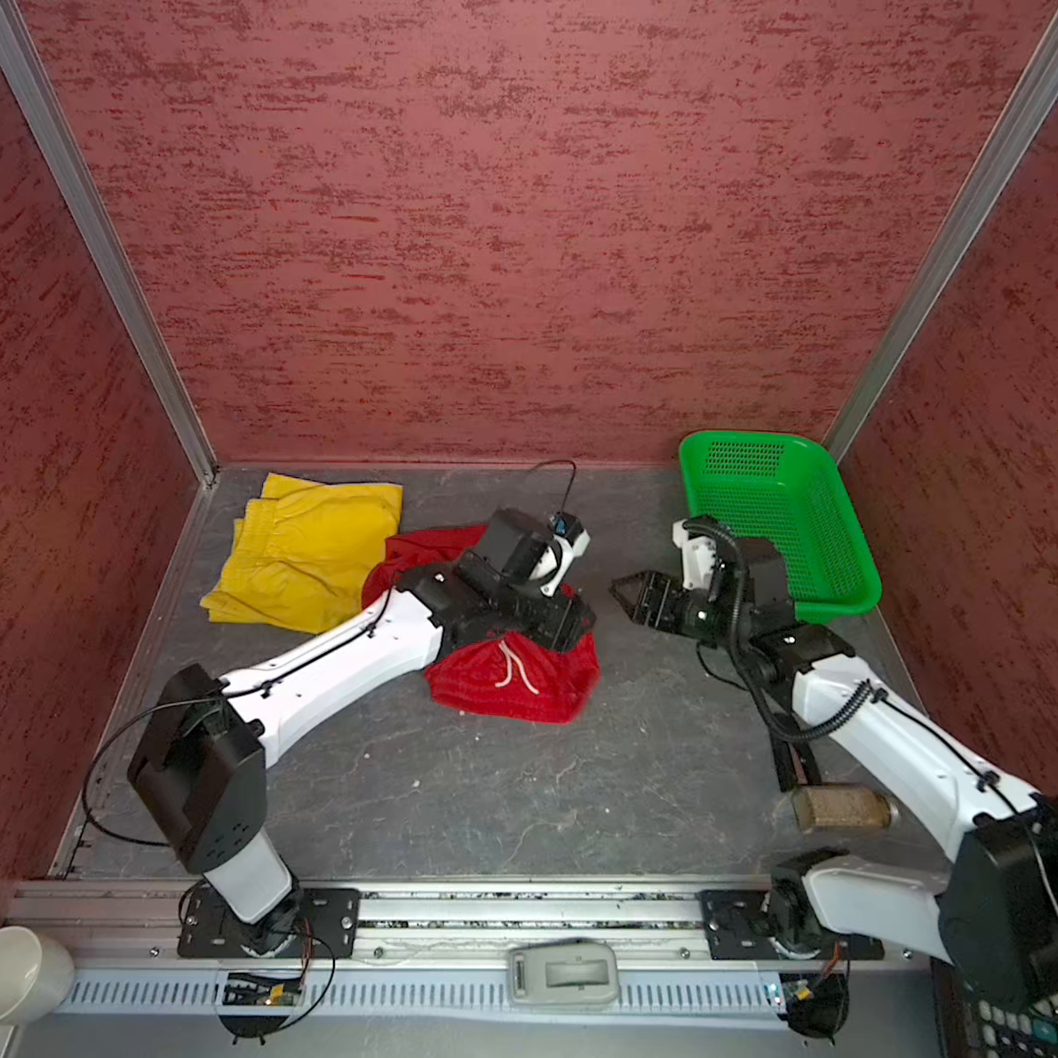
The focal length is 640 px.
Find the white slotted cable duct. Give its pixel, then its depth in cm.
(688, 987), 72.1 cm
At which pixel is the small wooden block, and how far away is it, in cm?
(815, 807), 80.0 cm
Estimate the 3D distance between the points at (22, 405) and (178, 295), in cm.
31.3
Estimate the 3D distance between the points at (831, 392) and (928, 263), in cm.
25.3
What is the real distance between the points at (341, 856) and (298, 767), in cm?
13.6
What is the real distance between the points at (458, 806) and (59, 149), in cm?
98.4
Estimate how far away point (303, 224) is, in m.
0.90
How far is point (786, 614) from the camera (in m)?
0.66
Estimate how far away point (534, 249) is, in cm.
92.2
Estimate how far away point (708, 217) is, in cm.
90.1
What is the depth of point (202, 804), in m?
0.44
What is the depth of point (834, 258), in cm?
95.4
